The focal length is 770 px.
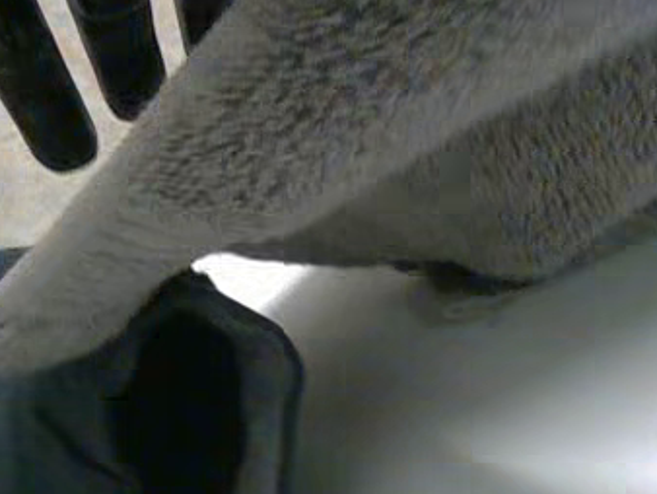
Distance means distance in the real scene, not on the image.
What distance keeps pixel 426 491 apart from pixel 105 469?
8.2 cm

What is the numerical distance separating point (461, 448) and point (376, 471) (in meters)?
0.022

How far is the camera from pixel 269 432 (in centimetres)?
17.3

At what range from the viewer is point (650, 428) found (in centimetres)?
15.3

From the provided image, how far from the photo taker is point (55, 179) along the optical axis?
547mm

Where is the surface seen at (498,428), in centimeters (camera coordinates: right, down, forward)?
(4.0, 4.3, 17.5)

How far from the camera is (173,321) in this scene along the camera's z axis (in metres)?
0.182

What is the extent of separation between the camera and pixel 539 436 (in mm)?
167

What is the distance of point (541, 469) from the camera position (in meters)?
0.158

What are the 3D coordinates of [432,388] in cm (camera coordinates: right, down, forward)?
(2.8, 3.8, 20.0)

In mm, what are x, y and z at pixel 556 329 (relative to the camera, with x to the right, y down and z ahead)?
(59, 21, 194)

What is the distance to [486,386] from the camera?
7.47 inches

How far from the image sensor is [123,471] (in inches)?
7.44

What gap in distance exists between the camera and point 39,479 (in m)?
0.206
